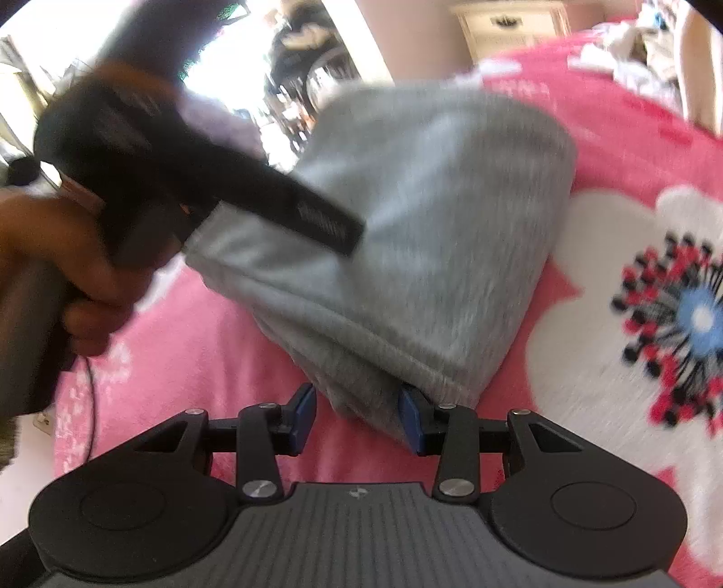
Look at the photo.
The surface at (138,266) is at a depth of 113 mm.
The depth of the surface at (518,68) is 385 mm.
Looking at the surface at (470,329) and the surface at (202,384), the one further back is the surface at (202,384).
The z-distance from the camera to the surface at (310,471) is 165 mm.
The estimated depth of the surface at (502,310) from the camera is 158 mm.
